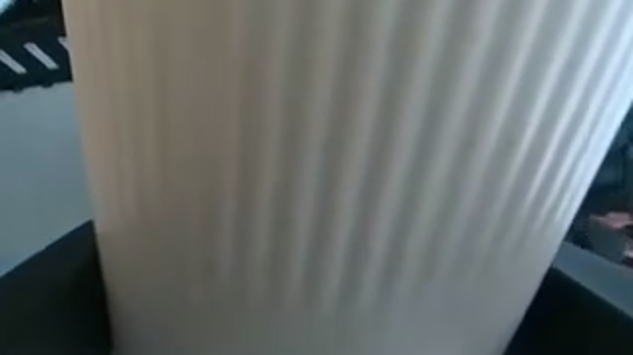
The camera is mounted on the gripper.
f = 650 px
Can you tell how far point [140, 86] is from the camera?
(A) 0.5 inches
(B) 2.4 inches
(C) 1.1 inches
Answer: (B) 2.4 inches
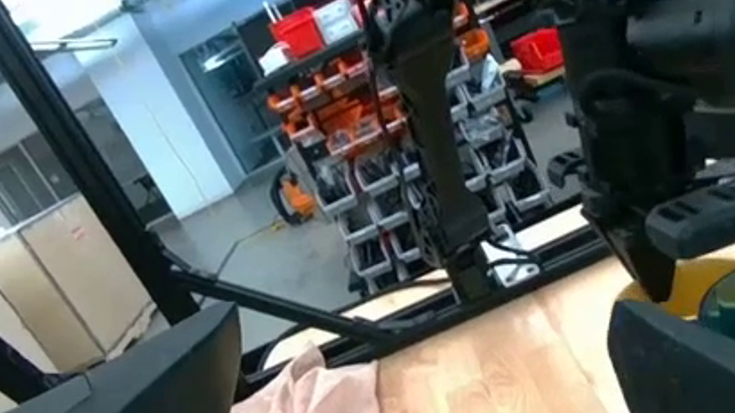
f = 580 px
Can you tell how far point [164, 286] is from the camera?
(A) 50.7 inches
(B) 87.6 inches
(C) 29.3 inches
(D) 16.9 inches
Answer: (C) 29.3 inches
